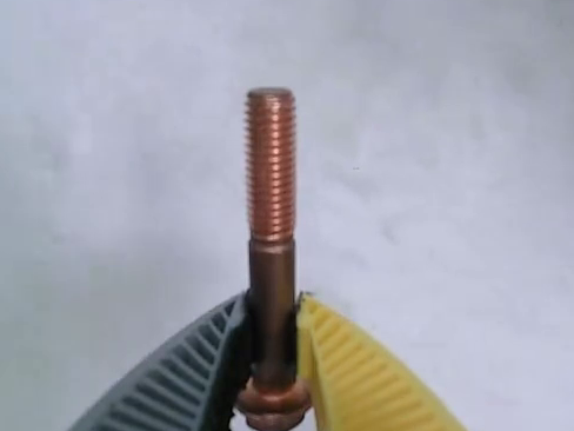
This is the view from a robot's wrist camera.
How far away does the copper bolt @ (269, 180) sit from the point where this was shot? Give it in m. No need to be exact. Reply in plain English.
Looks like 0.11 metres.

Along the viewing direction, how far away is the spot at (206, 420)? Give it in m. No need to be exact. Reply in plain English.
The camera is 0.09 metres from the spot at (206, 420).

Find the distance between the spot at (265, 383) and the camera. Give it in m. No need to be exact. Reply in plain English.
Maybe 0.12 metres.

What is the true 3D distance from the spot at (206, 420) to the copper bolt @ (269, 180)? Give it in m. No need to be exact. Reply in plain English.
Straight line: 0.05 metres.

